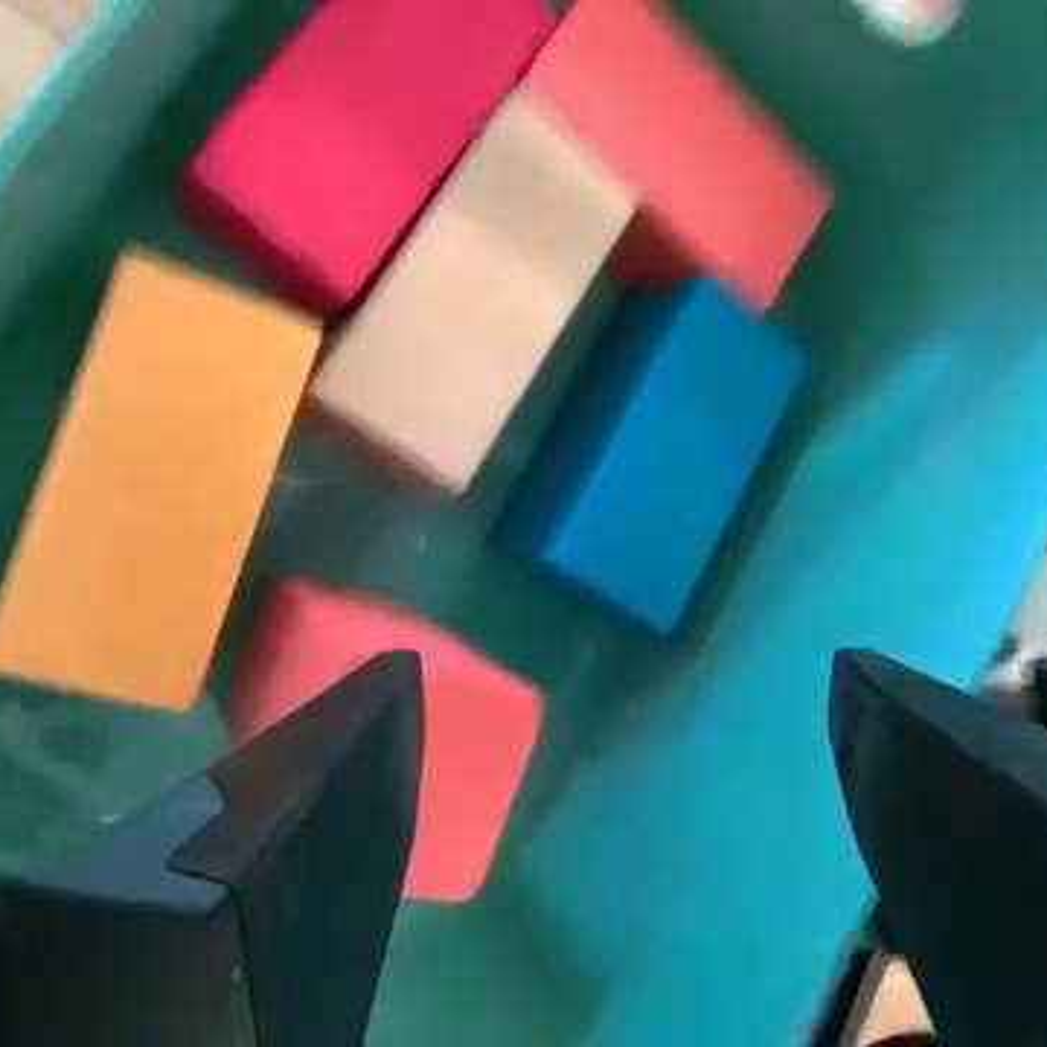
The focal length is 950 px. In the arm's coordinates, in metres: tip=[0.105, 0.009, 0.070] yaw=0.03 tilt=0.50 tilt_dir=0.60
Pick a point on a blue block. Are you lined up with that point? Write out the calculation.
Blue block: at (652, 452)
Where the gripper would land: (427, 583)
Error right in the picture ≈ 0.035 m
Error up in the picture ≈ 0.026 m
Picture right, in the arm's axes = (cos(yaw), sin(yaw)) = (cos(0.03), sin(0.03)) = (1.000, 0.030)
Picture up, in the arm's axes = (-sin(yaw), cos(yaw)) = (-0.030, 1.000)
Move = error right * picture right + error up * picture up = 0.035 * (1.000, 0.030) + 0.026 * (-0.030, 1.000) = (0.034, 0.027) m
Target = tip + move = (0.105, 0.009) + (0.034, 0.027) = (0.139, 0.036) m
Distance to move = sqrt(0.034^2 + 0.027^2) = 0.043 m
Lined up (within 0.02 m)? 0.043 >= 0.02, so no
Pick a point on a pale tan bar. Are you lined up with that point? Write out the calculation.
Pale tan bar: at (472, 309)
Where the gripper would land: (427, 583)
Error right in the picture ≈ -0.001 m
Error up in the picture ≈ 0.049 m
Picture right, in the arm's axes = (cos(yaw), sin(yaw)) = (cos(0.03), sin(0.03)) = (1.000, 0.030)
Picture up, in the arm's axes = (-sin(yaw), cos(yaw)) = (-0.030, 1.000)
Move = error right * picture right + error up * picture up = -0.001 * (1.000, 0.030) + 0.049 * (-0.030, 1.000) = (-0.002, 0.049) m
Target = tip + move = (0.105, 0.009) + (-0.002, 0.049) = (0.103, 0.058) m
Distance to move = sqrt((-0.002)^2 + 0.049^2) = 0.049 m
Lined up (within 0.02 m)? 0.049 >= 0.02, so no
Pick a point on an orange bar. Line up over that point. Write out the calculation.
Orange bar: at (149, 475)
Where the gripper would land: (427, 583)
Error right in the picture ≈ -0.050 m
Error up in the picture ≈ 0.023 m
Picture right, in the arm's axes = (cos(yaw), sin(yaw)) = (cos(0.03), sin(0.03)) = (1.000, 0.030)
Picture up, in the arm's axes = (-sin(yaw), cos(yaw)) = (-0.030, 1.000)
Move = error right * picture right + error up * picture up = -0.050 * (1.000, 0.030) + 0.023 * (-0.030, 1.000) = (-0.051, 0.021) m
Target = tip + move = (0.105, 0.009) + (-0.051, 0.021) = (0.054, 0.030) m
Distance to move = sqrt((-0.051)^2 + 0.021^2) = 0.055 m
Lined up before moving (within 0.02 m)? 0.055 >= 0.02, so no
